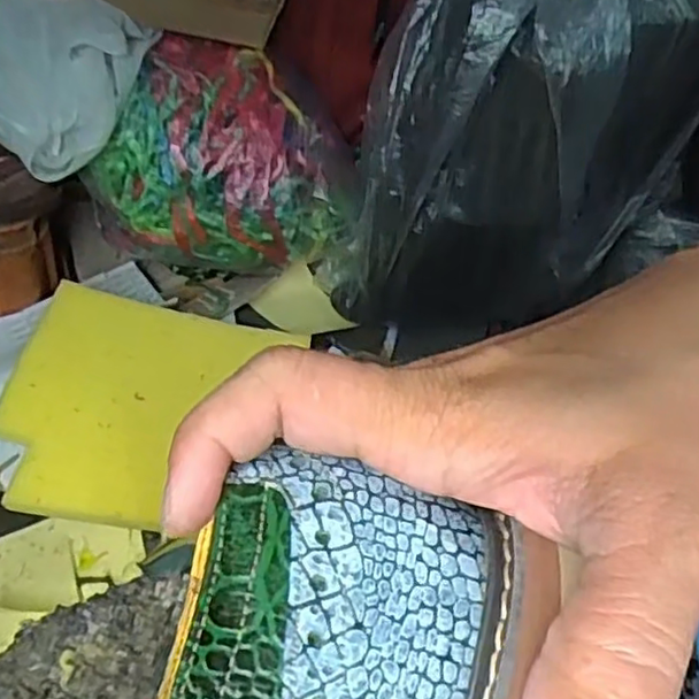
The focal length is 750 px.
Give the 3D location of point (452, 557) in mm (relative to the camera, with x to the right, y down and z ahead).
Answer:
(23, 47, 167)

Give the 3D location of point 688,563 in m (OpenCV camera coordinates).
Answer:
(0.063, 0.040, 0.140)

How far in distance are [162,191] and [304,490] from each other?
0.620m

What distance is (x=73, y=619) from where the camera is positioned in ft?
1.017

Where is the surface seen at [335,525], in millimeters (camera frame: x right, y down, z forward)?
(-3, 39, 166)

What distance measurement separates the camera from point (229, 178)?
740 mm

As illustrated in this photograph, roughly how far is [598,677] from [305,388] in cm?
8.0

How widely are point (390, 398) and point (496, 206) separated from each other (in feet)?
1.986

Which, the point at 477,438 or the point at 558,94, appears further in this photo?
the point at 558,94

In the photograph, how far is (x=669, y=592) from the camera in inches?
5.42

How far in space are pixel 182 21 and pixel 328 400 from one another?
661 millimetres

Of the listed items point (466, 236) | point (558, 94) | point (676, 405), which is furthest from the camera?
point (466, 236)

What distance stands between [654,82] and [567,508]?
2.067ft

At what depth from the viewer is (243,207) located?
0.757 m

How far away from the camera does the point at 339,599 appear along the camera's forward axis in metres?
0.156

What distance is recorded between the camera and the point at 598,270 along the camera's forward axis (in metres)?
0.904

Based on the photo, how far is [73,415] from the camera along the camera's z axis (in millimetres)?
694

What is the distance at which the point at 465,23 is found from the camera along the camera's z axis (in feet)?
2.069

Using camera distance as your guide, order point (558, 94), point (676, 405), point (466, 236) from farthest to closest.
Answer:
point (466, 236), point (558, 94), point (676, 405)

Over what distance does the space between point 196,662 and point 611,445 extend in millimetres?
96

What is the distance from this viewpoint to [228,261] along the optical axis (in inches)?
31.73

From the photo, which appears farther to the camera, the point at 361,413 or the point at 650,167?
the point at 650,167

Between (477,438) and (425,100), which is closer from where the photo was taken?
(477,438)
